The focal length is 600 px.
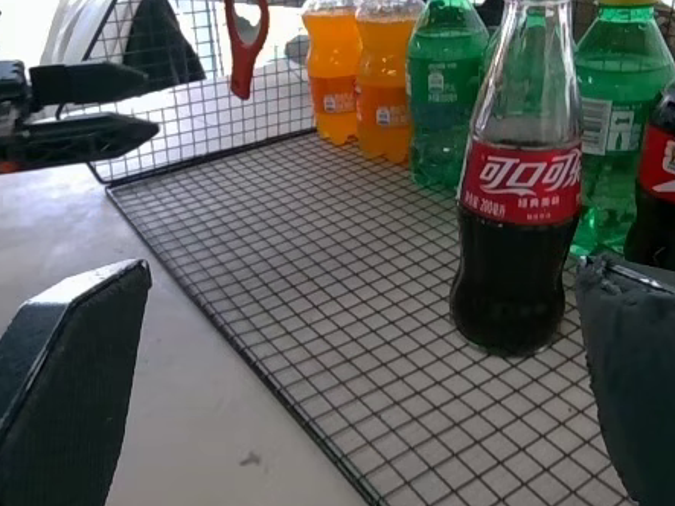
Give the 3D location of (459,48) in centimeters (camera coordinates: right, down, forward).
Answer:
(8.2, -13.8, 40.2)

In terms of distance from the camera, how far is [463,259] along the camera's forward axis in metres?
0.303

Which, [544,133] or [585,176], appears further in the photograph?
[585,176]

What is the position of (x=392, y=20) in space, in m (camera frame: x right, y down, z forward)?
(0.043, -0.179, 0.456)

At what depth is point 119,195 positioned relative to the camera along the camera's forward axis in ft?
1.617

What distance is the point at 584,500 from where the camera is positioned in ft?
0.776

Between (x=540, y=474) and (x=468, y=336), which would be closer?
(x=540, y=474)

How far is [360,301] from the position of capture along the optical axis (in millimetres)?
350

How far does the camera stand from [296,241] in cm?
41.0

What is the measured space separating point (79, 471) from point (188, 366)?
245 mm

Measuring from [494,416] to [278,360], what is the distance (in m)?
0.107

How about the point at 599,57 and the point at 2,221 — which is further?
the point at 2,221

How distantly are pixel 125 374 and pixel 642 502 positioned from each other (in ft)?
0.242

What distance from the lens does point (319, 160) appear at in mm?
529

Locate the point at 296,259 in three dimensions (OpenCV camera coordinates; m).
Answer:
(-0.026, 0.004, 0.388)

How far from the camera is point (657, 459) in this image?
0.260 feet

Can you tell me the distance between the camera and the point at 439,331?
32.5cm

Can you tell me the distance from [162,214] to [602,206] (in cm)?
30.5

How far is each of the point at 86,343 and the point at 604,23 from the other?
13.11 inches

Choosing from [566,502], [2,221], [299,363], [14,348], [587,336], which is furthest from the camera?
[2,221]

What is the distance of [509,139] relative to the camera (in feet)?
0.857

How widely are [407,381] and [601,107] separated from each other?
0.179 m

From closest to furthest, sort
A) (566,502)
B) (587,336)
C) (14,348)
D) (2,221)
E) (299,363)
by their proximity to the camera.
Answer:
(14,348) < (587,336) < (566,502) < (299,363) < (2,221)
